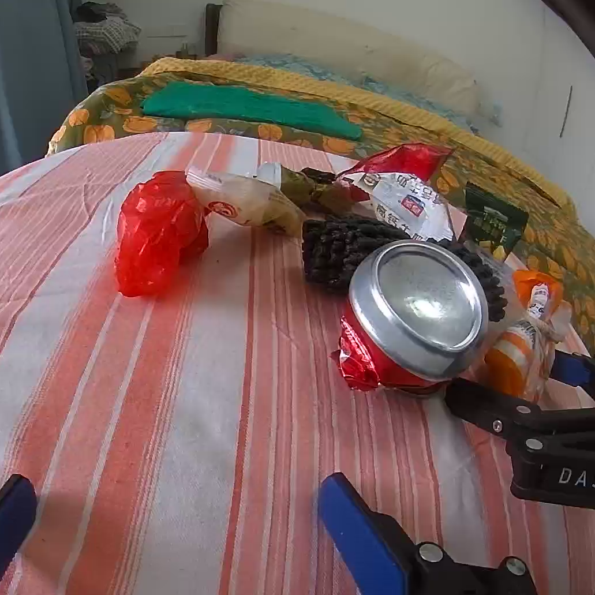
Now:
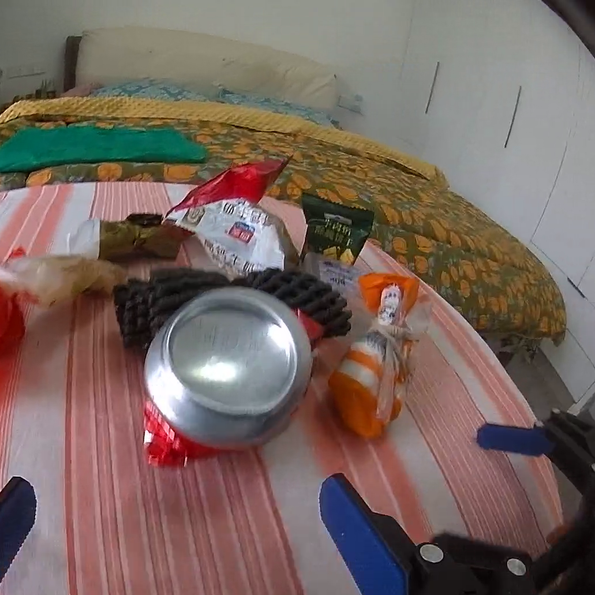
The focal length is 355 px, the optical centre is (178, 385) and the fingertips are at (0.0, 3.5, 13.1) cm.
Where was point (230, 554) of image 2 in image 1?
[390, 491]
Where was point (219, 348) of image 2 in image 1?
[415, 288]
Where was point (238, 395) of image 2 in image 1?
[433, 331]
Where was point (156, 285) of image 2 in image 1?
[355, 225]
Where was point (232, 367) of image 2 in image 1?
[429, 306]
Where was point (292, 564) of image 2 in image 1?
[438, 513]
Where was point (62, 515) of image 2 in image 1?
[236, 421]
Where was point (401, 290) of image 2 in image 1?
[549, 291]
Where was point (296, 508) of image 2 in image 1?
[446, 464]
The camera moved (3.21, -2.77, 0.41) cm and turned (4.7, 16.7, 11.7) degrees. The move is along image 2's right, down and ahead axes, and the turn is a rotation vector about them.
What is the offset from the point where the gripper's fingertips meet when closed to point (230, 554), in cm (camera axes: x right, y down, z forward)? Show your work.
Same point in image 1: (390, 491)
Lens distortion: too large to triangulate
Depth by eye ≈ 12.3 cm
Right of the camera ≈ 2.0 cm
Down from the camera ≈ 6.4 cm
Offset = (right, down, depth) - fingertips = (2.0, 6.4, 12.3) - (0.0, 3.5, 13.1) = (2.0, 2.9, -0.8) cm
Between the fingers? no
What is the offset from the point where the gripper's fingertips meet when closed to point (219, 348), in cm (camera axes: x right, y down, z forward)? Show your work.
Same point in image 1: (415, 288)
Lens distortion: too large to triangulate
Depth by eye ≈ 12.5 cm
Right of the camera = (x - centre x) · depth / focal length = (219 - 178) · 12.5 / 355 = 1.4 cm
Down from the camera = (y - centre y) · depth / focal length = (348 - 385) · 12.5 / 355 = -1.3 cm
Offset = (right, down, depth) - fingertips = (1.4, -1.3, 12.5) - (0.0, 3.5, 13.1) = (1.4, -4.8, -0.6) cm
Between the fingers? no
